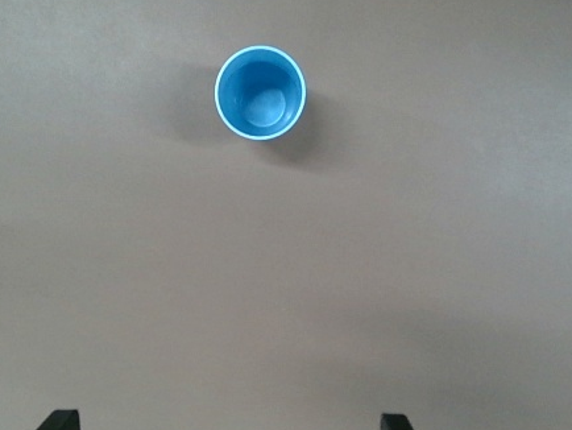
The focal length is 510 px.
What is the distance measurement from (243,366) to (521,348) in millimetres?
320

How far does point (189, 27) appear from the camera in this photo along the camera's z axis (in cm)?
53.6

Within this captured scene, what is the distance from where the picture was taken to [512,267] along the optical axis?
22.60 inches

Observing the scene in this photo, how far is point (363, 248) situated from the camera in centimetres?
56.8

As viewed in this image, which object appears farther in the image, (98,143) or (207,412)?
(207,412)

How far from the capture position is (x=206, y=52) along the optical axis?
540 millimetres

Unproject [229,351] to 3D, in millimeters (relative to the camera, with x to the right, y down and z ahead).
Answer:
(-65, 157, 578)

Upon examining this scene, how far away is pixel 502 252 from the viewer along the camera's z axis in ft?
1.877

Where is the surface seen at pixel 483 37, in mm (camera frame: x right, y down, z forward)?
(205, -184, 545)

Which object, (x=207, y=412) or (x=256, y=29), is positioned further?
(x=207, y=412)

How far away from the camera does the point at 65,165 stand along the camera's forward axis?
54.9cm

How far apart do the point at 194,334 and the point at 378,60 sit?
36.2 cm

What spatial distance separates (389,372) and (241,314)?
18.3cm

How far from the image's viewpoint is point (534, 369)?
589 mm

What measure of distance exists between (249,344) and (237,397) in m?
0.067

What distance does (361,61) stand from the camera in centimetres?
54.5

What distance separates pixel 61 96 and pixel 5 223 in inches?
6.05

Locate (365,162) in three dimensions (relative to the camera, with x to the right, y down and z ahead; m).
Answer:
(0.085, -0.056, 0.557)

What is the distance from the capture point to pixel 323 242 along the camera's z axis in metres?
0.566

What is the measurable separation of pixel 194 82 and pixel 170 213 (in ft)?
0.465
